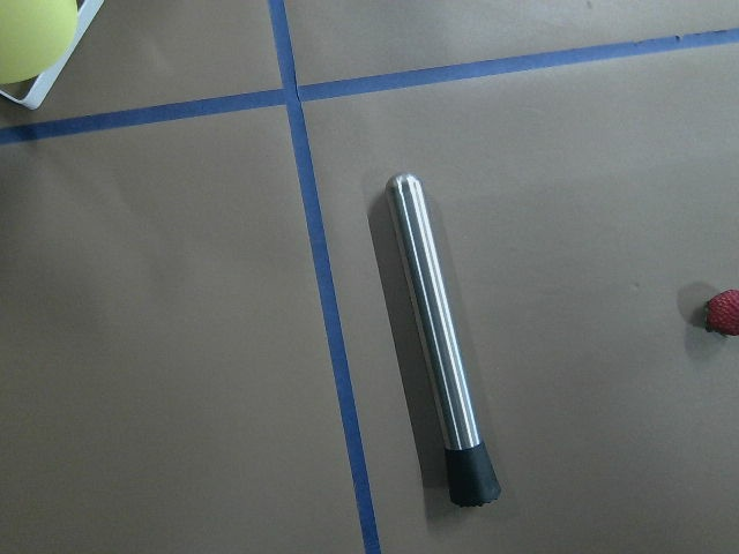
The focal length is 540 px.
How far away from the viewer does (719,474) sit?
370 millimetres

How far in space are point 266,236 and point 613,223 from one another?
230mm

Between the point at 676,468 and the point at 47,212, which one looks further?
the point at 676,468

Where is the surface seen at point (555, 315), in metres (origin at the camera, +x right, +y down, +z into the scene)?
(0.123, 0.024, 0.356)

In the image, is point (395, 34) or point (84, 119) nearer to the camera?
point (84, 119)

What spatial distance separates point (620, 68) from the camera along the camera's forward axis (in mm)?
361

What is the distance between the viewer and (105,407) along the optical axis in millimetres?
323

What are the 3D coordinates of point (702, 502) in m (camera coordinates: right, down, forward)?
(0.229, 0.154, 0.368)

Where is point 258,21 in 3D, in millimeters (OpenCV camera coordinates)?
(-70, -161, 334)

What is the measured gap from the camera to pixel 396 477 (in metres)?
0.344

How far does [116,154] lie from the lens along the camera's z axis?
1.064ft

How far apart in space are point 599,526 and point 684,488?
0.066m

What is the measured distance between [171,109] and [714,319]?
0.376 metres

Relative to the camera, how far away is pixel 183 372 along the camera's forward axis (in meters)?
0.329

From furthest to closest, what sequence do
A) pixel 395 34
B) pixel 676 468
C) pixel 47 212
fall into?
1. pixel 676 468
2. pixel 395 34
3. pixel 47 212

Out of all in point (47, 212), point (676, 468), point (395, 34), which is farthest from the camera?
point (676, 468)

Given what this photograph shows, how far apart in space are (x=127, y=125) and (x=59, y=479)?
0.712ft

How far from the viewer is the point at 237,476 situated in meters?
0.332

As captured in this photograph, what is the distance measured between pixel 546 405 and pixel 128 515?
27.1cm

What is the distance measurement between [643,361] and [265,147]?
28.7 cm

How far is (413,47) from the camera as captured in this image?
34.5cm

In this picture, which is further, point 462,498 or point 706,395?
point 706,395

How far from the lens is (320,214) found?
33.9 cm
